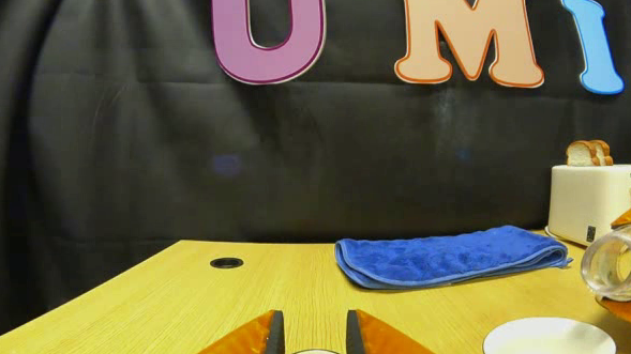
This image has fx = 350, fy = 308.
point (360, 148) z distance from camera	62.2 cm
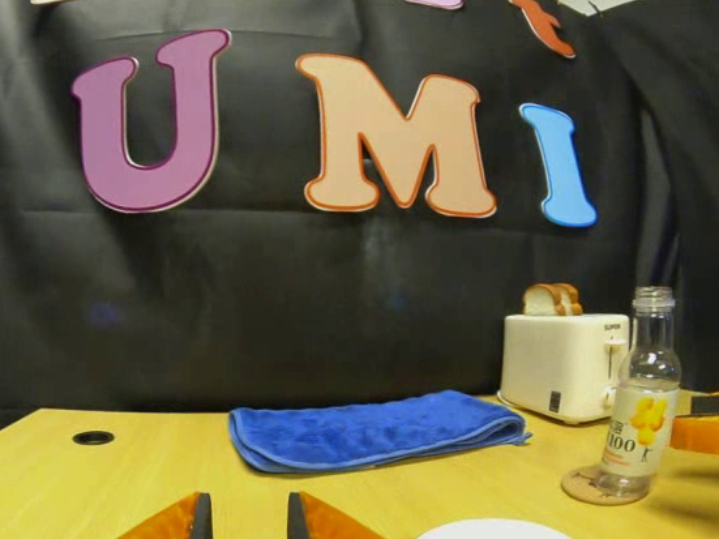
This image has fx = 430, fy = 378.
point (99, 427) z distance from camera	44.2 cm
